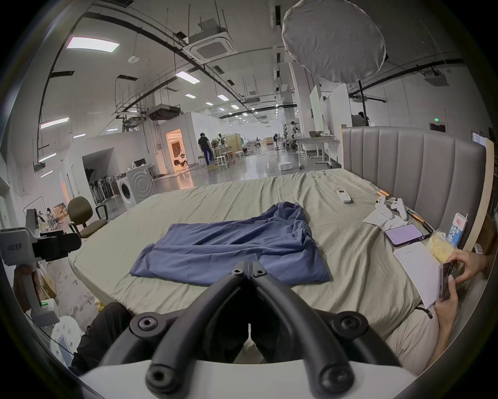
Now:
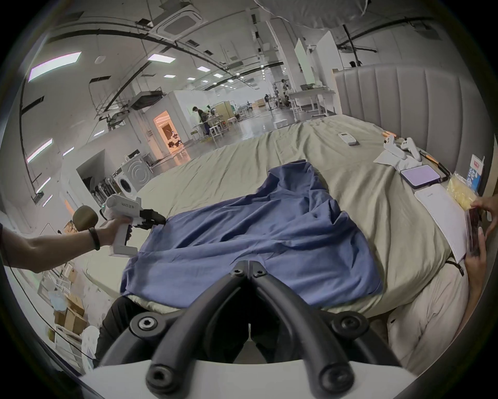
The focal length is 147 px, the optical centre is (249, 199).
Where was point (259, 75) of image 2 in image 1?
[272, 114]
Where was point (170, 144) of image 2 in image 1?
[176, 162]
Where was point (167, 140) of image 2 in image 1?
[173, 157]
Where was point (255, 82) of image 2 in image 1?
[267, 120]
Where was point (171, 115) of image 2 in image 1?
[183, 134]
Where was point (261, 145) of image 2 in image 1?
[265, 189]
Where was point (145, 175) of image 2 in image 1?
[147, 187]
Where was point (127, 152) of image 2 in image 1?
[134, 158]
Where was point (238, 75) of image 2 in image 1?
[253, 110]
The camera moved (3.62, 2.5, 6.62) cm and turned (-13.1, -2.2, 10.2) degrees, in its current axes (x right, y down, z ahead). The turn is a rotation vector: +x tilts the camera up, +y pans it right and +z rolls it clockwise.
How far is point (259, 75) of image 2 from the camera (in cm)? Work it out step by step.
In image 1: (272, 114)
Lens distortion: too large to triangulate
Estimated depth: about 533.0 cm
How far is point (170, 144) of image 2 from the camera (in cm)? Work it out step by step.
In image 1: (176, 162)
Lens distortion: too large to triangulate
Estimated depth: about 660.6 cm
